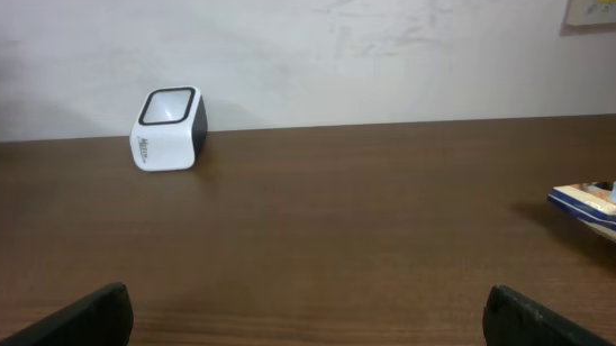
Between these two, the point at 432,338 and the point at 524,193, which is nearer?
the point at 432,338

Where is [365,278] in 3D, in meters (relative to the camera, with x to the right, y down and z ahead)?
(0.051, 0.093, 0.324)

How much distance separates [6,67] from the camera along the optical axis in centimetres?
61.1

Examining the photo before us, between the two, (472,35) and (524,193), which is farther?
(472,35)

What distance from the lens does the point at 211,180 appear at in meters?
0.497

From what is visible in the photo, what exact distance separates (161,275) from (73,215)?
0.188 meters

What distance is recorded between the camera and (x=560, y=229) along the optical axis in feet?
1.177

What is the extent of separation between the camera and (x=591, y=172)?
1.448ft

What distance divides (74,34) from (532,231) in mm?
693

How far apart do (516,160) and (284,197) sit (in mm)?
310

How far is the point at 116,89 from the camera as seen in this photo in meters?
0.618

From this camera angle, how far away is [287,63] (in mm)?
577

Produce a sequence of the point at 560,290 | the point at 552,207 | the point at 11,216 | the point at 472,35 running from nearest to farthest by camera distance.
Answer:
the point at 560,290, the point at 552,207, the point at 11,216, the point at 472,35

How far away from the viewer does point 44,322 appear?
2.75 inches

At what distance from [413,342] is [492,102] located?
1.496 ft

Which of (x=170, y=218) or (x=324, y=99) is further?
(x=324, y=99)

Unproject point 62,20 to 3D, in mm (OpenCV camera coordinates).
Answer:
(-388, -240, 565)

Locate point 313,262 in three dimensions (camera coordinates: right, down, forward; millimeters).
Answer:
(5, 84, 346)

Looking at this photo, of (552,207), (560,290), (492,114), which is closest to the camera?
(560,290)

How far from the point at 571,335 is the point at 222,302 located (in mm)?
286

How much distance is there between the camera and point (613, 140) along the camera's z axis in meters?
0.507

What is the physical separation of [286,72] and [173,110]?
184 mm

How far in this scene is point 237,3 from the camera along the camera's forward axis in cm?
53.8
